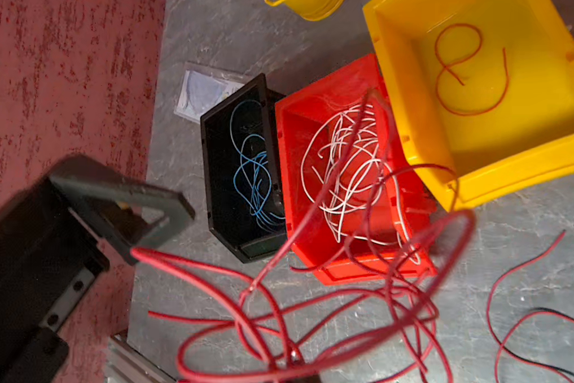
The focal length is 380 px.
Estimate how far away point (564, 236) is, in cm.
28.9
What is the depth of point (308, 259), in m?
0.372
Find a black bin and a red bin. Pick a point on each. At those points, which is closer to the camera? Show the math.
Black bin: pixel (217, 134), depth ≈ 49.6 cm
Red bin: pixel (293, 123), depth ≈ 40.3 cm
Comparison: 40.3 < 49.6
Closer to the camera: red bin
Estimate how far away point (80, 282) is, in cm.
21.2
